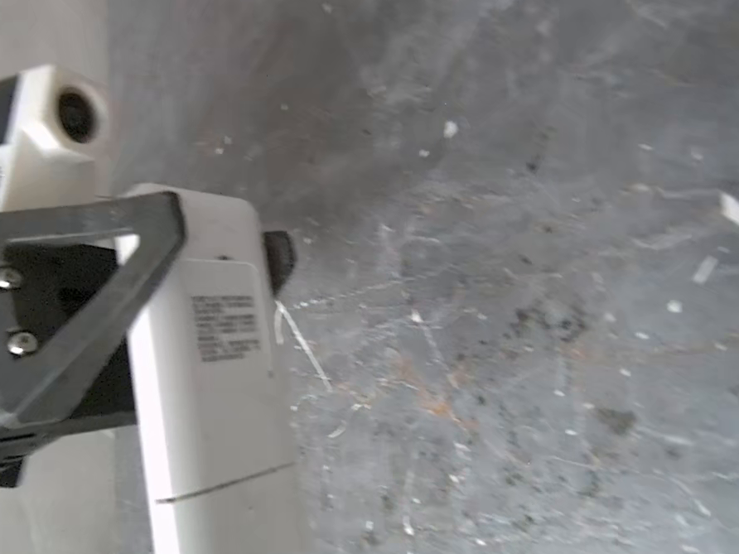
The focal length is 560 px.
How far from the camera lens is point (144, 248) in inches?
6.41

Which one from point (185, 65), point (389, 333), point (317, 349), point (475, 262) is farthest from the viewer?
point (185, 65)

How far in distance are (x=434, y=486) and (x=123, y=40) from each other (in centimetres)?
51.8

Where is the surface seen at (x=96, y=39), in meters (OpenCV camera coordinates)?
(-0.332, -0.267, 0.670)

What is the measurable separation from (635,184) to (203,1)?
14.10 inches

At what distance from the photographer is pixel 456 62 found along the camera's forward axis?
0.788ft

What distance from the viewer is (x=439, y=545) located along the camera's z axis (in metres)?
0.245

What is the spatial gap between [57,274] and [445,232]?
0.498 feet

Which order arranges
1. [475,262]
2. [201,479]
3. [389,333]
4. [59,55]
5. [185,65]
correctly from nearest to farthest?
[201,479] → [475,262] → [389,333] → [185,65] → [59,55]

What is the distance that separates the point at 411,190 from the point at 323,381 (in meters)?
0.114

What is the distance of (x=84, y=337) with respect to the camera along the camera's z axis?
161 mm

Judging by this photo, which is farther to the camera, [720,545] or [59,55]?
[59,55]

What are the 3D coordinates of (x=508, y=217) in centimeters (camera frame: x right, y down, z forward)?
(5.3, -2.1, 22.1)

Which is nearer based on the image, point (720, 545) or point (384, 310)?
point (720, 545)

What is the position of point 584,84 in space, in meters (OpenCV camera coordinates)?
(0.073, -0.061, 0.199)

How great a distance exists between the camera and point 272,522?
0.175 meters

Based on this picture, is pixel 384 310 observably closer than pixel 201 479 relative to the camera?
No

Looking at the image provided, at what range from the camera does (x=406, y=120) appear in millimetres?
263

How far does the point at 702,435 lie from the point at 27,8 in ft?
2.428

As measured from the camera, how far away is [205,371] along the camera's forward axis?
172mm

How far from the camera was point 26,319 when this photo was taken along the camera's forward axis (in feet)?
0.556

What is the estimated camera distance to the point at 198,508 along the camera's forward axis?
15.9 centimetres

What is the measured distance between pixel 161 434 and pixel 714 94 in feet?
0.613
